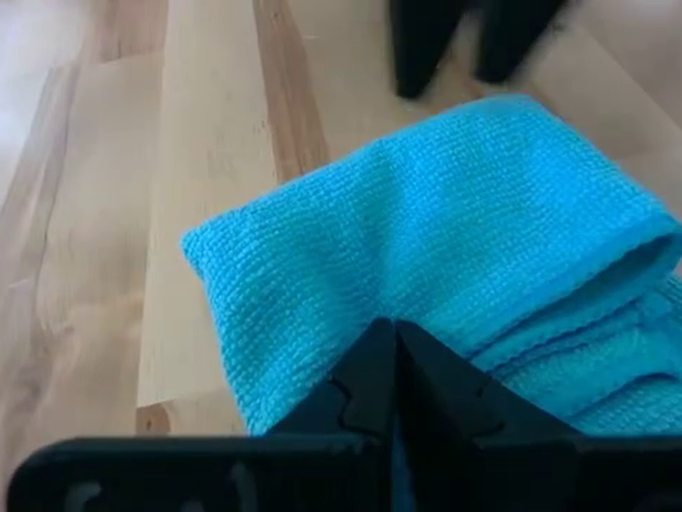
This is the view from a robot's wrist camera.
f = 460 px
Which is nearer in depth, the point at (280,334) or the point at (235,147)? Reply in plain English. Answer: Depth-wise, of the point at (280,334) and the point at (235,147), the nearer is the point at (280,334).
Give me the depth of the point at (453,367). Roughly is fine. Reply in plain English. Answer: The depth of the point at (453,367) is 8 centimetres.
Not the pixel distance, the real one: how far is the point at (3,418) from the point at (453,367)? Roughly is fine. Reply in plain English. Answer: As the crow flies, the point at (3,418) to the point at (453,367) is 11 centimetres.
